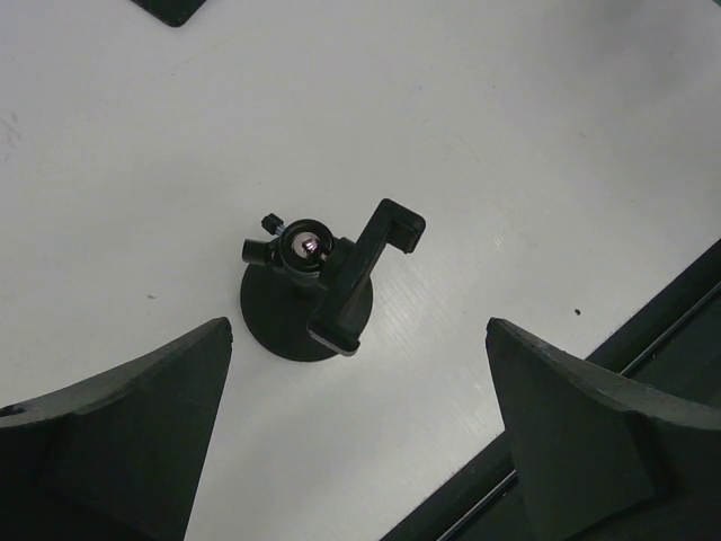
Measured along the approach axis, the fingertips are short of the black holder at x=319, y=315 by 3 cm.
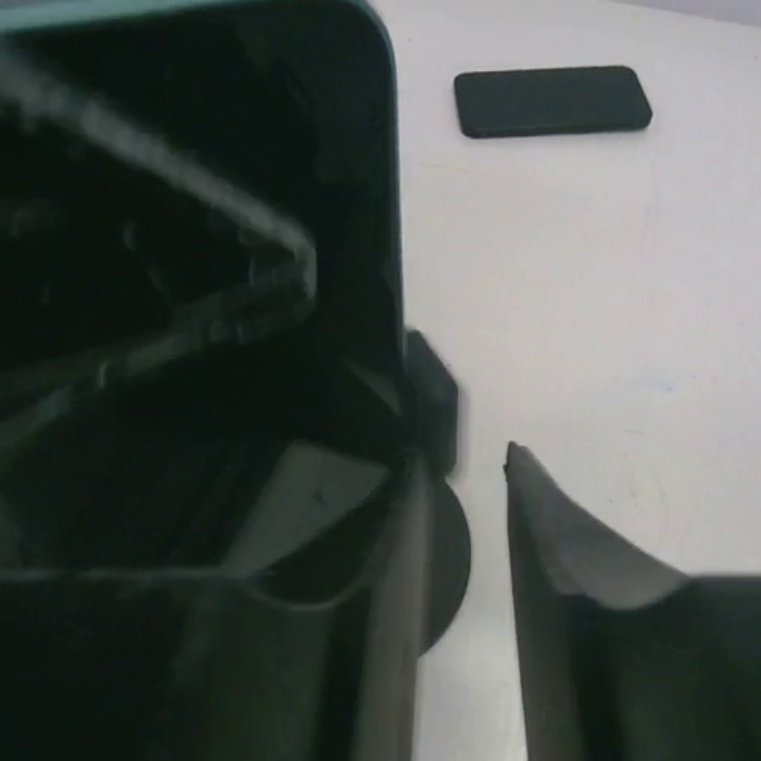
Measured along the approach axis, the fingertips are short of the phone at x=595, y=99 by 39 cm.
